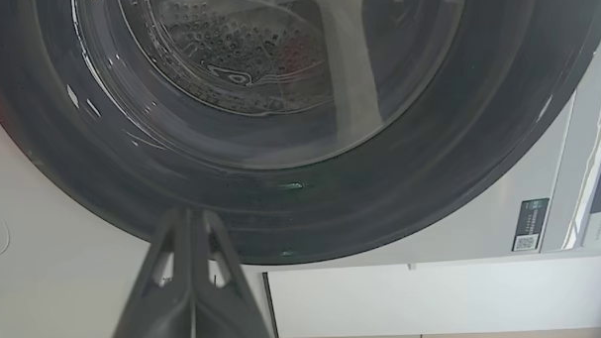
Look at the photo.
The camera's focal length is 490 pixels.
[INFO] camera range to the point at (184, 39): 0.41 m
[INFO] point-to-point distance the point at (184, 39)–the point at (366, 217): 0.22 m
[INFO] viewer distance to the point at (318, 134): 0.45 m
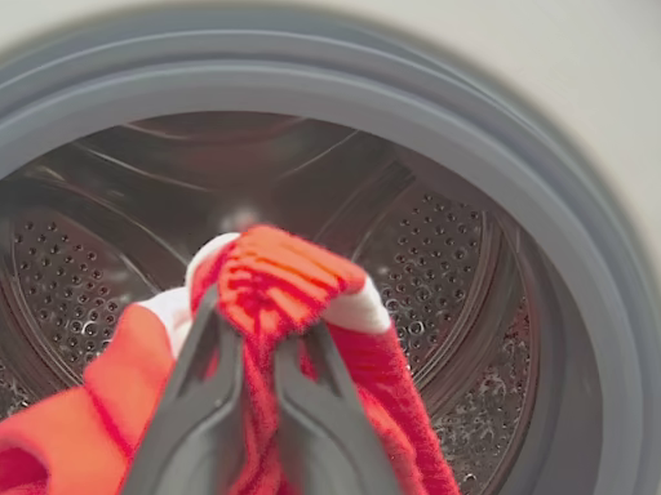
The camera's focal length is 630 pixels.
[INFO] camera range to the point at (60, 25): 0.16 m
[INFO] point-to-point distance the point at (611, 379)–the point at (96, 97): 0.19 m
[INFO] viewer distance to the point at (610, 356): 0.22 m
